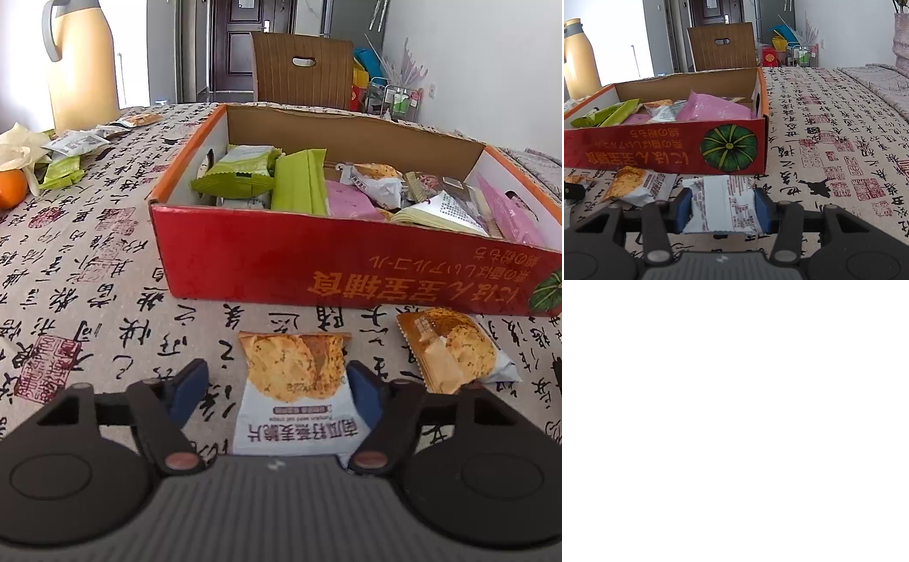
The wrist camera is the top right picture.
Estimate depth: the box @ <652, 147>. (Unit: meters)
I'd estimate 0.224 meters.
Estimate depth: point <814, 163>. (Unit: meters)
Approximately 0.246 meters.
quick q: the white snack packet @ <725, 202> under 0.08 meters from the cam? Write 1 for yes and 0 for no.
0
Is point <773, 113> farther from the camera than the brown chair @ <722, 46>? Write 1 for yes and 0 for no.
0
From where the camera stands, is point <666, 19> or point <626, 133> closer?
Point <626, 133>, by the look of it.
